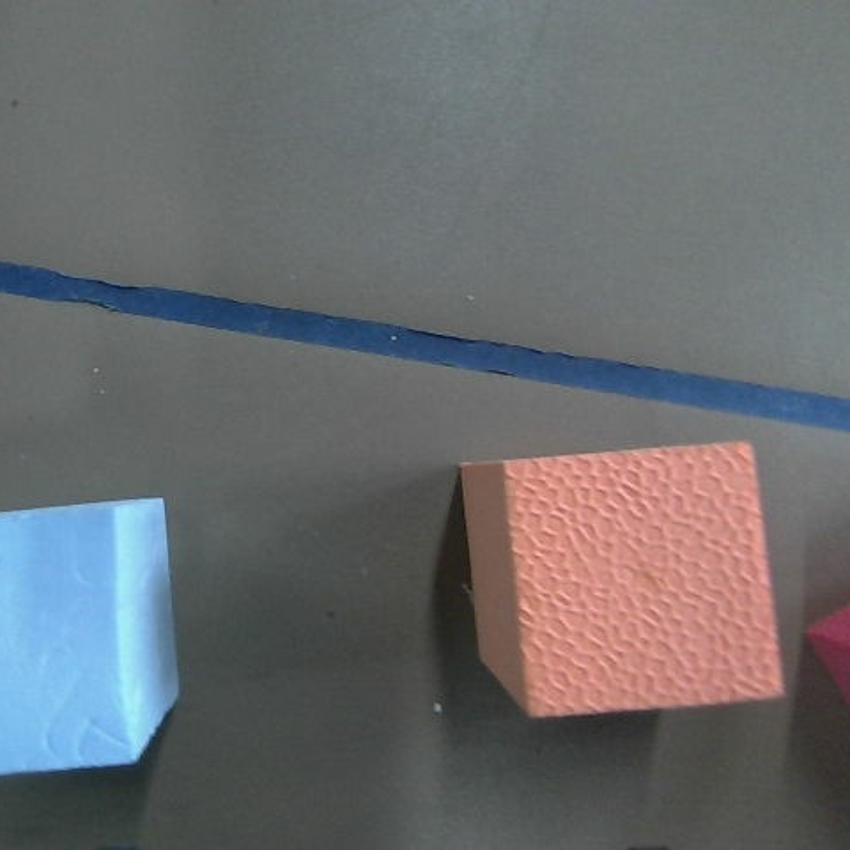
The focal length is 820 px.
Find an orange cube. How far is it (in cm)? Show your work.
Position in the image: (620, 565)
Opposite edges: (611, 452), (632, 709)
Apparent size = √((632 − 611)² + (709 − 452)²) = 258 px
Real size ≈ 6.0 cm
Depth = focal length × real size ÷ apparent size = 820 × 6.0 ÷ 258 = 19.1 cm
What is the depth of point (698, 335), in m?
0.255
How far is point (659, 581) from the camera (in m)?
0.193
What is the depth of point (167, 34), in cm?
26.7
